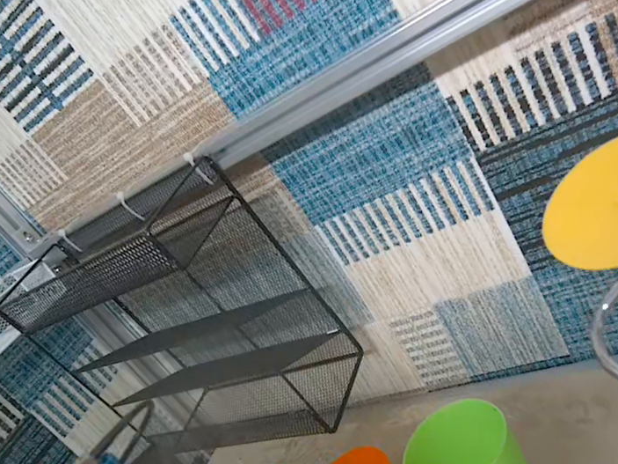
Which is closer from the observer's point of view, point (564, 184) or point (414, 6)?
point (564, 184)

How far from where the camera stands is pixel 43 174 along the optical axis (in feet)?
2.73

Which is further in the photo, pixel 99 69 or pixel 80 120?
pixel 80 120

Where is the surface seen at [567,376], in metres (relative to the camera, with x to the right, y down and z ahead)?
(0.290, 0.150, 0.620)

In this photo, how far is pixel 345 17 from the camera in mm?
557

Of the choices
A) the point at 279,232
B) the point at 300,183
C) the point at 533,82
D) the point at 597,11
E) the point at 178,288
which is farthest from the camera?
the point at 178,288

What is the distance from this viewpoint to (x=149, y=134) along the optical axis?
2.367 feet

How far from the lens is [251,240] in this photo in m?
0.74

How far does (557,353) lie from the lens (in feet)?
2.17

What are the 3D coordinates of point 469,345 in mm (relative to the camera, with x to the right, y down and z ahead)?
(202, 132, 707)

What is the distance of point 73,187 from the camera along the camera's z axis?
824 mm

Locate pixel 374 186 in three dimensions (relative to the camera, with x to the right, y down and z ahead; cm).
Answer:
(7.5, -4.3, 64.7)

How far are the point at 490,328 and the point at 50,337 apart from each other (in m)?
0.64

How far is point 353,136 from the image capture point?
2.047 ft

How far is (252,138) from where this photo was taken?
61.0 cm

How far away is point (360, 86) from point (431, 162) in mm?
124

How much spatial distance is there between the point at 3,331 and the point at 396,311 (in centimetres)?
50.5

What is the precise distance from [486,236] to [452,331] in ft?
0.45

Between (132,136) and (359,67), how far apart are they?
1.072ft

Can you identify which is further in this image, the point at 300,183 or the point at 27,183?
the point at 27,183

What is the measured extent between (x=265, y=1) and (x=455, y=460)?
41.4cm

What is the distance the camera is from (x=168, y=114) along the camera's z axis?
0.70 metres

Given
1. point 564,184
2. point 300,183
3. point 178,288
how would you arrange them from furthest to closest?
point 178,288 → point 300,183 → point 564,184
